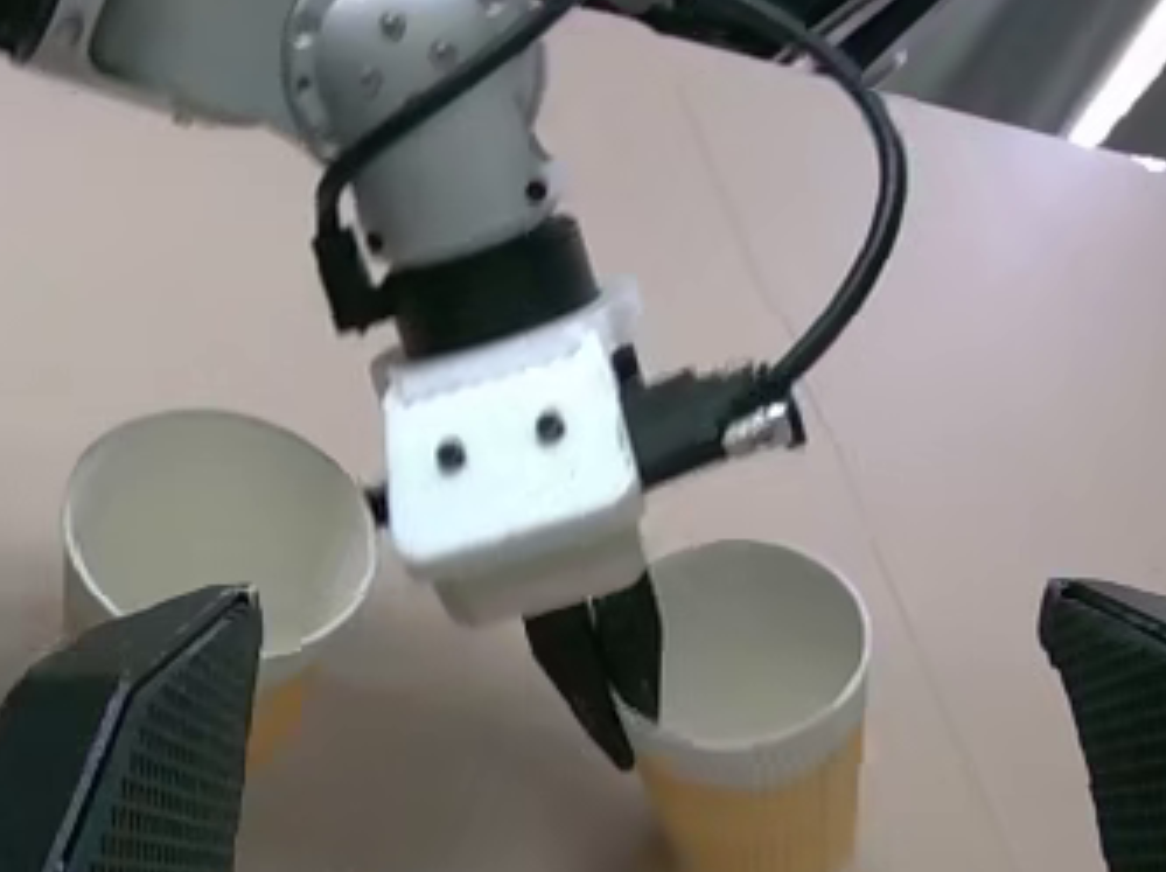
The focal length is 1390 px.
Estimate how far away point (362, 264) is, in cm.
32.5
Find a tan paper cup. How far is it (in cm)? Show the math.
Location: (747, 754)
Edges: (624, 715), (862, 734)
Span in pixels = √((862 - 624)² + (734 - 715)²) = 239 px
Physical span ≈ 6.1 cm
Distance = focal length · physical span / span in pixels = 1390 · 6.1 / 239 = 35.5 cm
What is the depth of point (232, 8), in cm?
29.1
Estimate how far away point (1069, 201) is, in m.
0.82
